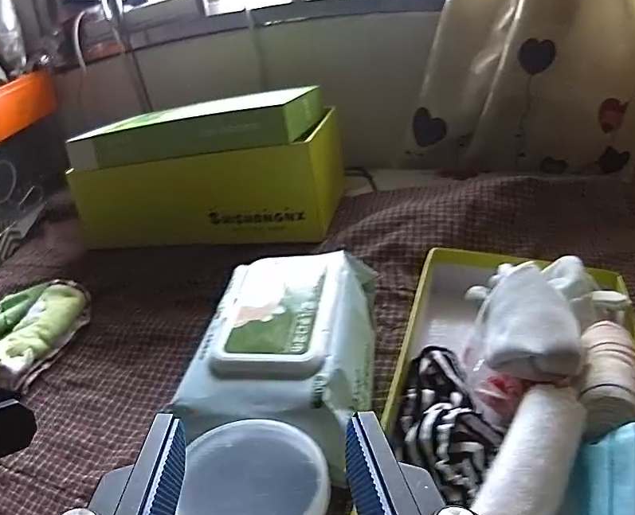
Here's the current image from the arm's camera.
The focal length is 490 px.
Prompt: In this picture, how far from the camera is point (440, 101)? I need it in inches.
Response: I'd estimate 21.8 in.

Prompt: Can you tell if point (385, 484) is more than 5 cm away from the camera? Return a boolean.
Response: True

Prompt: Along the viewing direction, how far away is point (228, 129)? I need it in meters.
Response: 0.418 m from the camera.

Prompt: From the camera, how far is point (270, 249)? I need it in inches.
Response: 18.0 in.

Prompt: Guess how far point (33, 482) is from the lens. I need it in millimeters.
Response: Estimated at 254 mm.

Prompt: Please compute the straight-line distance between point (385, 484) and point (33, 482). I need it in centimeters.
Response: My estimate is 27.4 cm.

